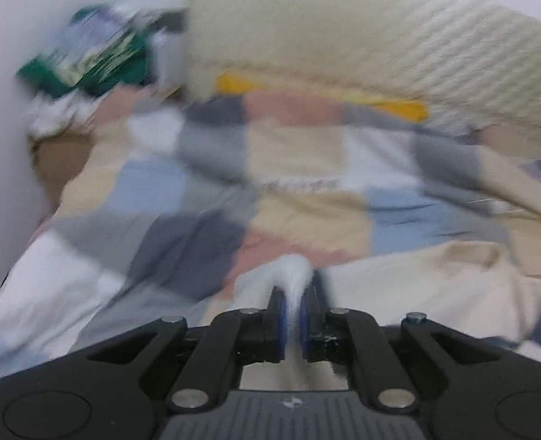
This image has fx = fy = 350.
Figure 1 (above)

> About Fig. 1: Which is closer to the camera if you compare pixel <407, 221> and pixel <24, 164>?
Pixel <407, 221>.
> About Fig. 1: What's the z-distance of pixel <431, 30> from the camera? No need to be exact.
0.89 metres.
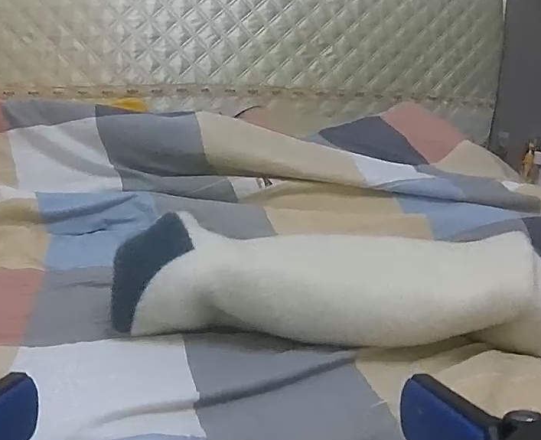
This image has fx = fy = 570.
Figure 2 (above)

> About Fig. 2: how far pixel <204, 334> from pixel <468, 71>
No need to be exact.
1.28 metres.
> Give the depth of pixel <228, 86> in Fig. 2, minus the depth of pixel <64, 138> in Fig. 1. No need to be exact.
0.41 metres.
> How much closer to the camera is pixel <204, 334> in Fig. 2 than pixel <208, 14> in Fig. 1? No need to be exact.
0.43 metres.
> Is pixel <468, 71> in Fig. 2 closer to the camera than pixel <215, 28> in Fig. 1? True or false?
False.
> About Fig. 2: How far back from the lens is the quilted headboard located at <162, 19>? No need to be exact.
1.27 metres.
